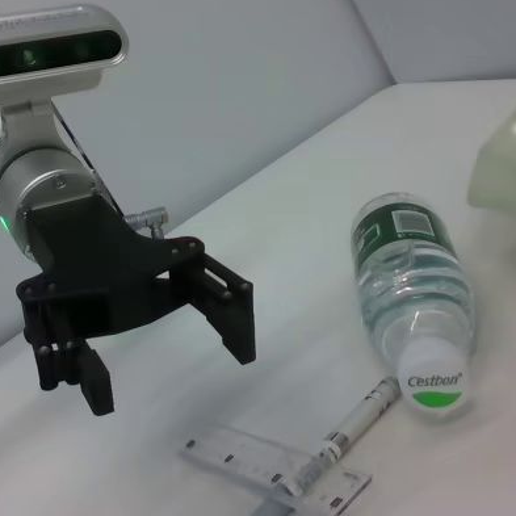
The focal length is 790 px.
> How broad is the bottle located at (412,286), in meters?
approximately 0.058 meters
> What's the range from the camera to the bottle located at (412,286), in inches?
approximately 16.2 inches
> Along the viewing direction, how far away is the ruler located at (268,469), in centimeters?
approximately 40.7 centimeters
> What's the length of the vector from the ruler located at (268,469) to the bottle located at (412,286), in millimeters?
approximately 119 millimeters
